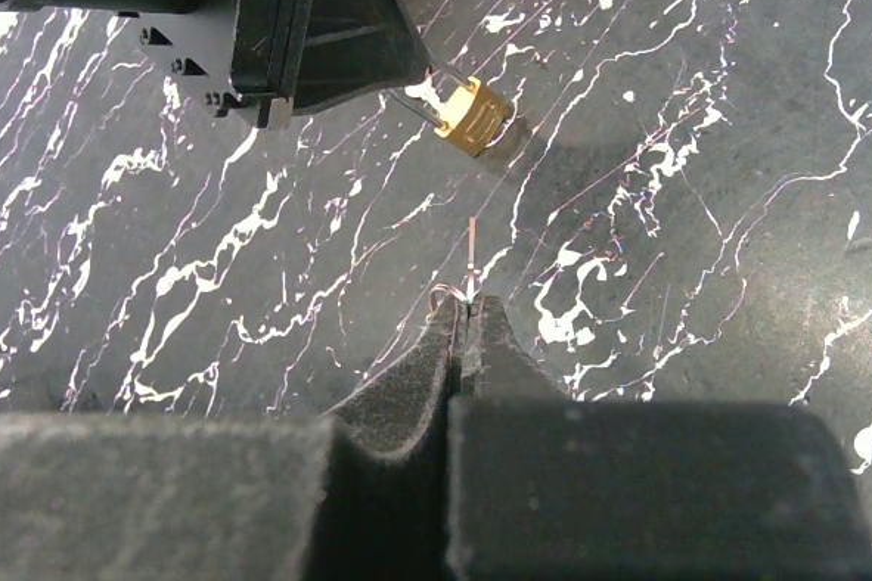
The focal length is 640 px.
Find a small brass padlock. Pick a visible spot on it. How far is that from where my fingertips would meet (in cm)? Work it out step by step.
Where the fingertips would meet: pixel (470, 309), depth ≈ 14.9 cm
Small brass padlock: pixel (474, 112), depth ≈ 28.2 cm
Forward = object depth - fingertip depth = 28.2 - 14.9 = 13.3 cm
Right of the fingertips ≈ -0.5 cm
Down from the fingertips ≈ -7.1 cm
Distance = √(forward² + right² + down²) = √(13.3² + (-0.5)² + (-7.1)²) = 15.1 cm
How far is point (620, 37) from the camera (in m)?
0.282
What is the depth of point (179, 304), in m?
0.376
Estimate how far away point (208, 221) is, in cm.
37.9
